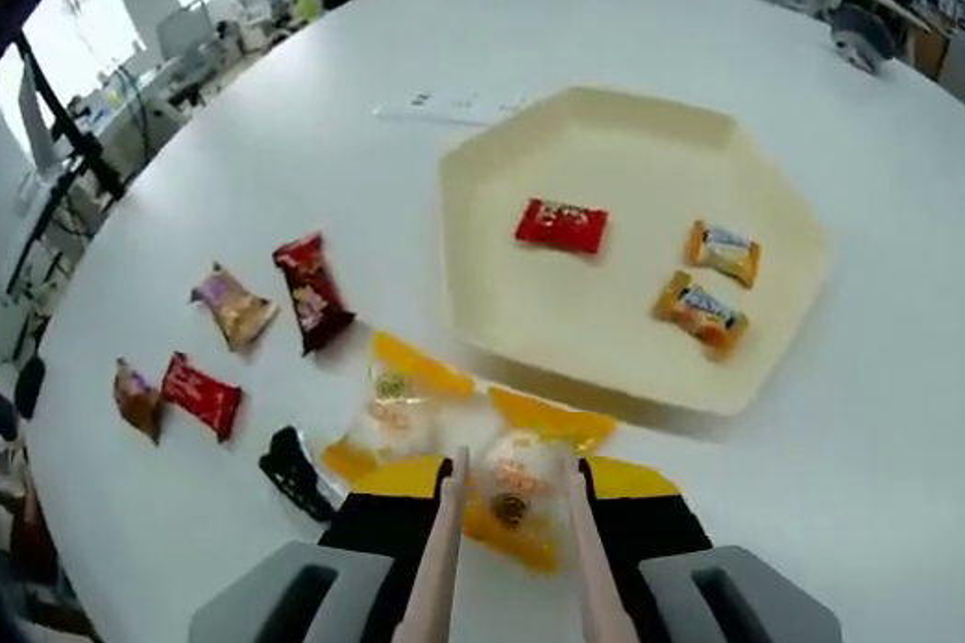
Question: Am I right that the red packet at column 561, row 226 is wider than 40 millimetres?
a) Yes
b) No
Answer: b) No

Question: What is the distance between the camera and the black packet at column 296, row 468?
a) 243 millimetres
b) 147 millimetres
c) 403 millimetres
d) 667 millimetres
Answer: b) 147 millimetres

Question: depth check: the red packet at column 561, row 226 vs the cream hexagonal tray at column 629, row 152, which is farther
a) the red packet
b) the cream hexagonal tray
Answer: b) the cream hexagonal tray

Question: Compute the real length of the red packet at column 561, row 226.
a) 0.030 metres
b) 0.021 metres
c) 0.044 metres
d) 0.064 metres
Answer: c) 0.044 metres

